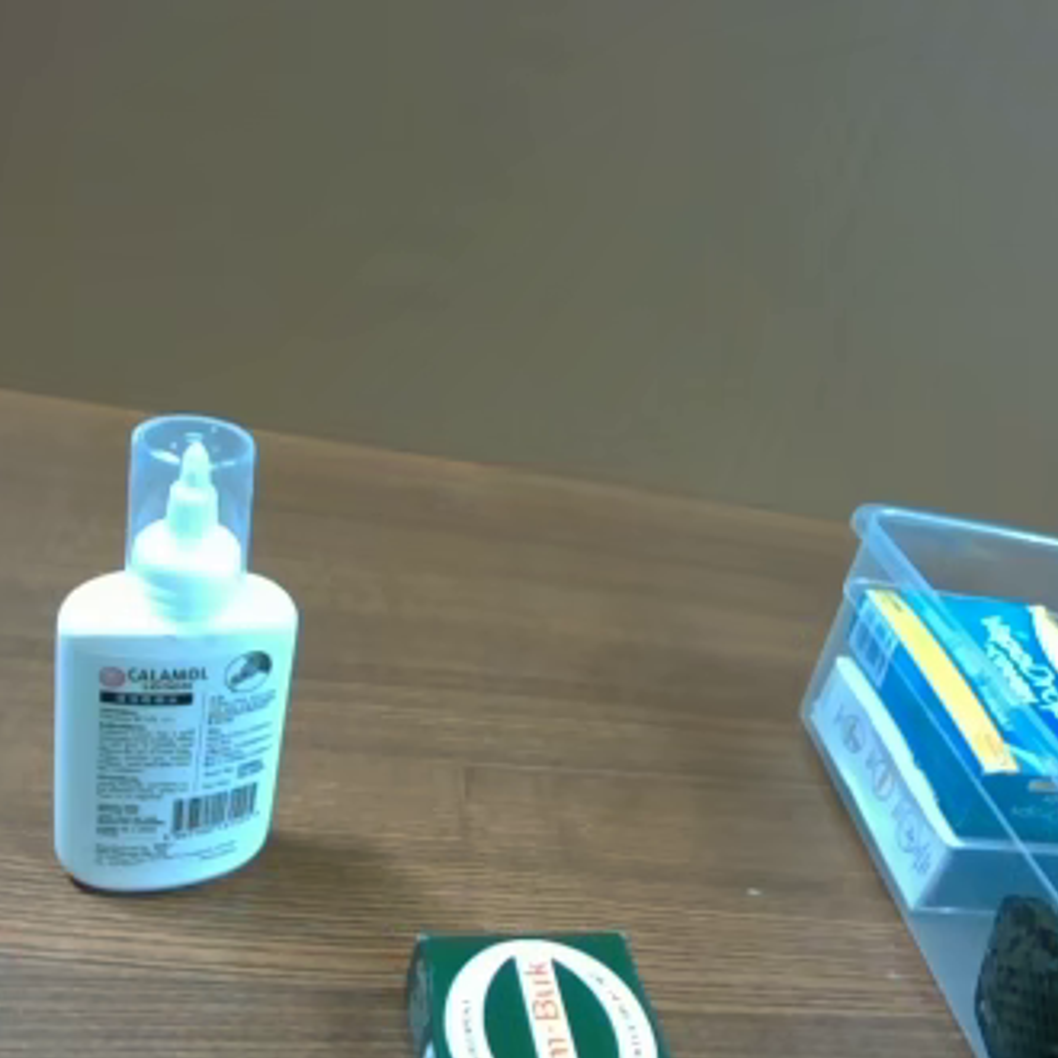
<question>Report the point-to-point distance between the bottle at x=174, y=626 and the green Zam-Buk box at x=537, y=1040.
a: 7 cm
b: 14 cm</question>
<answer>b</answer>
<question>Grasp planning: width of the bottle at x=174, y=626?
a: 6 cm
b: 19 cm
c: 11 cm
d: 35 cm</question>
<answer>a</answer>
